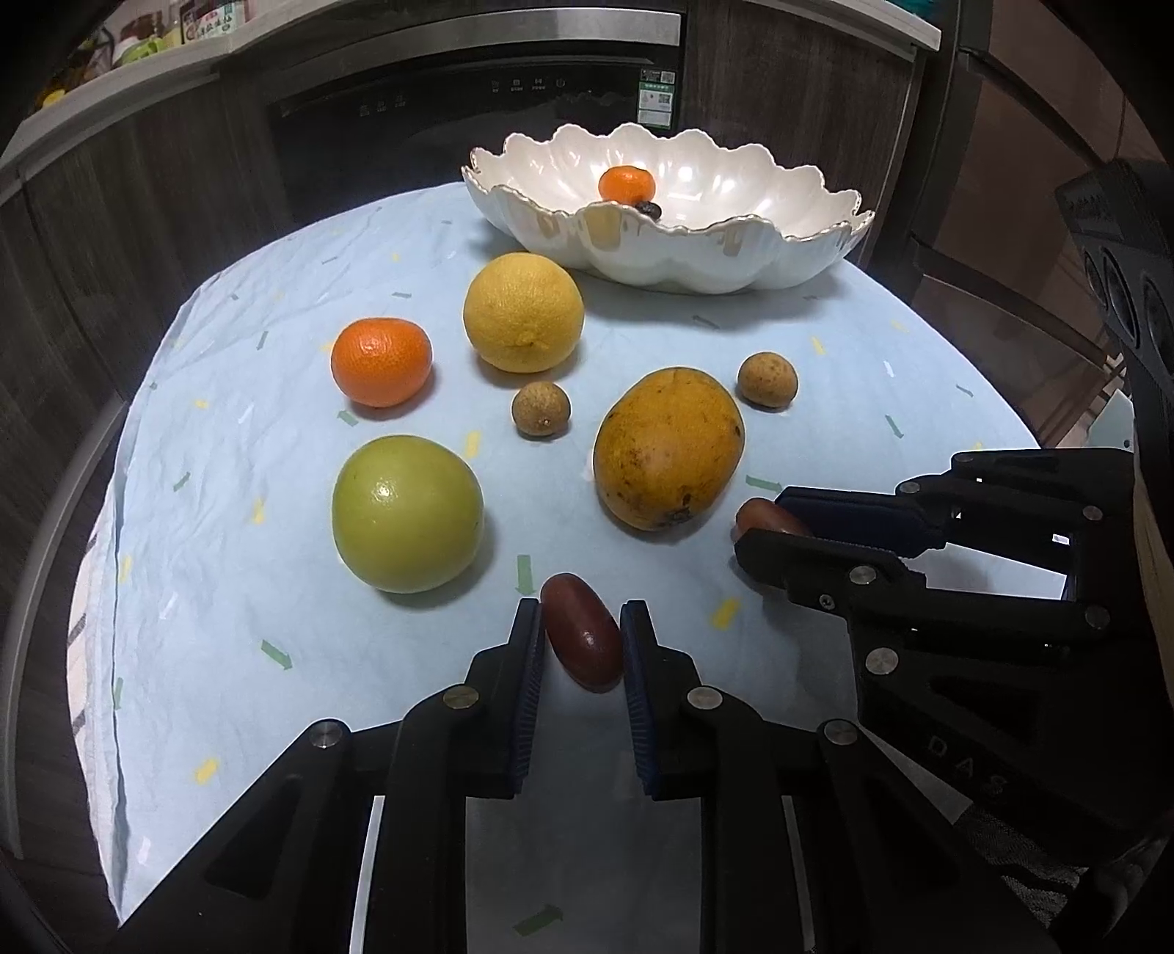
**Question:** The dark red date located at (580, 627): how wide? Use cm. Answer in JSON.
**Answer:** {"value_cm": 1.8}

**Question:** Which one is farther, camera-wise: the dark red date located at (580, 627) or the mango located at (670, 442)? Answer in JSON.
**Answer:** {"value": "mango"}

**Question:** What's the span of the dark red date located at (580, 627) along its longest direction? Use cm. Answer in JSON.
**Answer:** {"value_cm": 3.5}

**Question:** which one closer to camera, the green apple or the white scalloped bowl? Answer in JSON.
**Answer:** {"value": "green apple"}

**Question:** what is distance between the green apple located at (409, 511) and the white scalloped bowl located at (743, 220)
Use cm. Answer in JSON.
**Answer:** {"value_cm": 17.8}

